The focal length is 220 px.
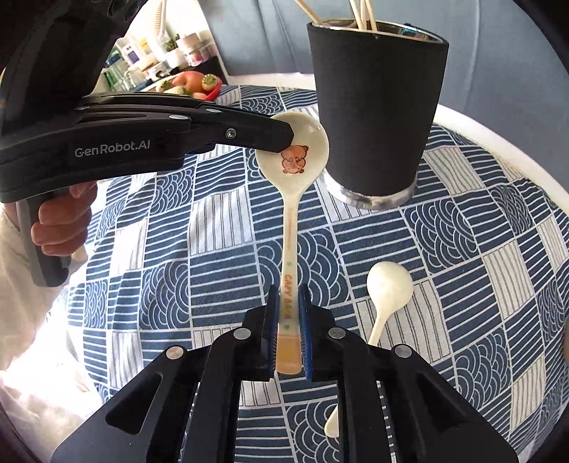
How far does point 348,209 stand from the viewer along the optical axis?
208 millimetres

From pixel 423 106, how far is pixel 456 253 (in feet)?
0.450

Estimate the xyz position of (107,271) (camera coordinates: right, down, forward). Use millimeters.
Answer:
(-252, 50, 234)

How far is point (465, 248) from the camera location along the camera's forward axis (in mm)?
162

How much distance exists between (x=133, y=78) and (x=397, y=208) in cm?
88.2

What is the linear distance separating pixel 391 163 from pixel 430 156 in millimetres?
125

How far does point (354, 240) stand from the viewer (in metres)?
0.192

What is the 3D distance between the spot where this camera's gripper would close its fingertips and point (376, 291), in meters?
0.076

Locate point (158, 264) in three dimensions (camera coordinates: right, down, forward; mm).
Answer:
(-145, 31, 222)

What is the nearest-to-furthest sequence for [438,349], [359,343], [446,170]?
1. [359,343]
2. [438,349]
3. [446,170]

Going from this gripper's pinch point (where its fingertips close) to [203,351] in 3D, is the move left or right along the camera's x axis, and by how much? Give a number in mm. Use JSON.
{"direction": "left", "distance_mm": 32}

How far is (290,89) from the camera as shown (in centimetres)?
34.9

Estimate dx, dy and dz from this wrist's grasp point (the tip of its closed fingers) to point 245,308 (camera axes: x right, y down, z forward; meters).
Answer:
(-0.035, 0.026, 0.053)

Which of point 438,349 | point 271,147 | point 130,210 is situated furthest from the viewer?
point 130,210

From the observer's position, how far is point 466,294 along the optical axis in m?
0.144

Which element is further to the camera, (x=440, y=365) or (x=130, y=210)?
(x=130, y=210)

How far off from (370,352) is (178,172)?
0.324 metres

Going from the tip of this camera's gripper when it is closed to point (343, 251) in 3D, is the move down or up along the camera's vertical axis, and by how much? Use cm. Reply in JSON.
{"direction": "up", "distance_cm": 2.3}

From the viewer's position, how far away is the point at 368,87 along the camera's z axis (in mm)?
106

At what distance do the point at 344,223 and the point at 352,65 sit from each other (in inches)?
5.49

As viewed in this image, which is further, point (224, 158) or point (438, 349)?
point (224, 158)

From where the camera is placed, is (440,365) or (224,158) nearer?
(440,365)

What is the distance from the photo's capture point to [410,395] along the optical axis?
0.044m

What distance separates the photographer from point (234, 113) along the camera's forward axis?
8.9 cm

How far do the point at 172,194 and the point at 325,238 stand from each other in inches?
8.41

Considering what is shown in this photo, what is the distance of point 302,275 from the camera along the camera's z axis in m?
0.187

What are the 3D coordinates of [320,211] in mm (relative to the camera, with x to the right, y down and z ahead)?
(36, -25, 213)
